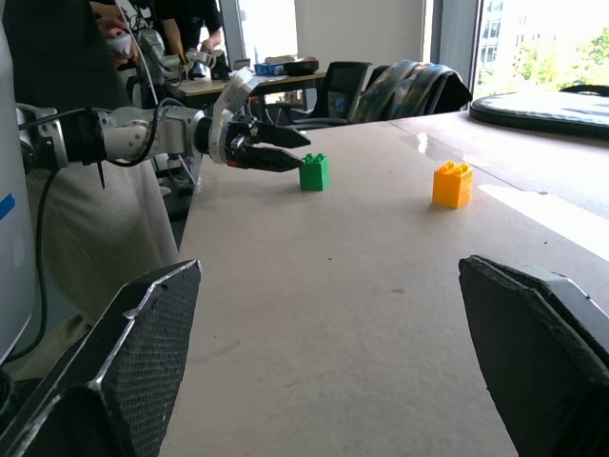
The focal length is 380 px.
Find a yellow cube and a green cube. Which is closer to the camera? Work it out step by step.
Yellow cube: pixel (453, 178), depth ~ 39.6 cm
Green cube: pixel (314, 171), depth ~ 47.8 cm
Compare the depths: 39.6 < 47.8
Answer: yellow cube
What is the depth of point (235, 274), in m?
0.333
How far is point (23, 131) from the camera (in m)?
0.407
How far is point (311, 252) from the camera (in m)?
0.354
